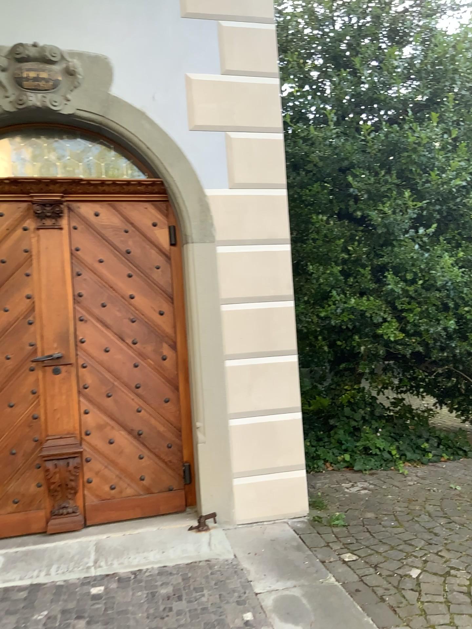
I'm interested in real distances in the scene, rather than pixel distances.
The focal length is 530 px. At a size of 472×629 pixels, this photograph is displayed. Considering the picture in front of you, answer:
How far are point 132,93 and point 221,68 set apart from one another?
62 cm

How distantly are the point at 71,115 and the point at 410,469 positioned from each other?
3.73 meters

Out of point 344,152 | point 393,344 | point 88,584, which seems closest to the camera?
point 88,584

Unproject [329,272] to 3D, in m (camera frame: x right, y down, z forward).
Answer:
(0.77, -0.28, 4.28)

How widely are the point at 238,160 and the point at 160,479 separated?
2147 mm

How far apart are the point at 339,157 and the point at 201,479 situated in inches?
101

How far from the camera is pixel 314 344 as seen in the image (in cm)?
461

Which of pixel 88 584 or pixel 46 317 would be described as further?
pixel 46 317

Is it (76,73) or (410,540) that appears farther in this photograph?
(76,73)

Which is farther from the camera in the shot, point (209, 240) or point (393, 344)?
point (393, 344)

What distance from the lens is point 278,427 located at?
11.2 feet

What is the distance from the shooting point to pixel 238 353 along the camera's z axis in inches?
134

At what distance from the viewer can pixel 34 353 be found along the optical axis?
10.5 ft

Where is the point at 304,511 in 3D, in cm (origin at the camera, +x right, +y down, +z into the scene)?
(46, 135, 348)

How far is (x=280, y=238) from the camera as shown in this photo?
3.50 meters

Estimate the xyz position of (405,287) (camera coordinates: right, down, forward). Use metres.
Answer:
(1.33, -0.16, 4.10)

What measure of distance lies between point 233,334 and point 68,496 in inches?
56.2

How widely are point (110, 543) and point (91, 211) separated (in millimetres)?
2014

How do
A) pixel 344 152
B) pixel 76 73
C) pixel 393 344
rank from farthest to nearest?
pixel 393 344
pixel 344 152
pixel 76 73

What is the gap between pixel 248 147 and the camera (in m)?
3.49

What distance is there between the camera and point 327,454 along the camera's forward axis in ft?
15.3

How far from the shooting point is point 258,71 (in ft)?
11.6

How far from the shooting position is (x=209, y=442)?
3303 mm
